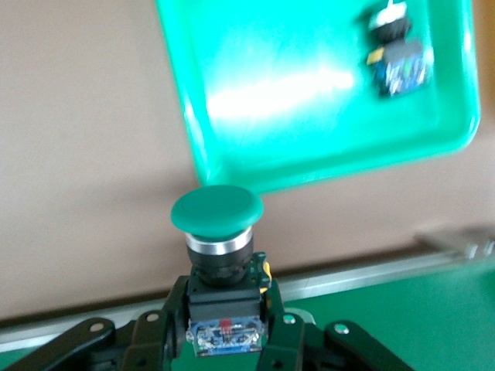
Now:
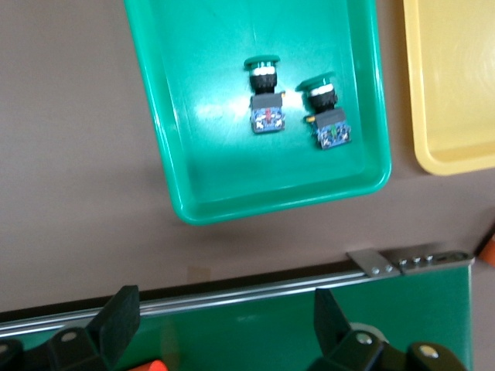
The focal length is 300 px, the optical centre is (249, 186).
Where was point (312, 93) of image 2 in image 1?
[377, 22]
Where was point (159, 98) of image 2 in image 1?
[178, 34]
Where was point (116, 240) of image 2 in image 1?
[124, 226]
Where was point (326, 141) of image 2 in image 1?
[396, 85]
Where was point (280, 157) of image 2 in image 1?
[331, 111]
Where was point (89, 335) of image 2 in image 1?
on the gripper
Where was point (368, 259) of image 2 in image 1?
[451, 238]
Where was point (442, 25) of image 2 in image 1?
out of view
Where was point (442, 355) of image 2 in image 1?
on the gripper
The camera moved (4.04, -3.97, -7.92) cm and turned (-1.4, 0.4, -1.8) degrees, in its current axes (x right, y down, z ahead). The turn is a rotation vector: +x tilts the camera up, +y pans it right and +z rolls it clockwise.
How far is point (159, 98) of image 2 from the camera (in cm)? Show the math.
Same point in image 1: (178, 34)
Lens distortion: small
With the camera's turn undone = (178, 34) rotated by (1.4, -0.4, 1.8) degrees = (180, 22)
Parallax in y = 22 - 98 = -76 px
Pixels from centre = 22 - 186 = -164 px
Depth = (focal length · move down - pixels from centre · move ahead) / parallax = (300 · (-3.97) - (-164) · (-7.92)) / (-76) = (-1191 - 1298.88) / (-76) = -2489.88 / (-76) = 32.8 cm
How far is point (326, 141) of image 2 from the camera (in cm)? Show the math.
Same point in image 1: (396, 85)
Lens distortion: small
With the camera's turn undone = (396, 85) rotated by (1.4, -0.4, 1.8) degrees = (398, 82)
Parallax in x = 398 - 326 = 72 px
Pixels from centre = 398 - 249 = 149 px
Depth = (focal length · move right - pixels from centre · move ahead) / parallax = (300 · 4.04 - 149 · (-7.92)) / 72 = (1212 - (-1180.08)) / 72 = 2392.08 / 72 = 33.2 cm
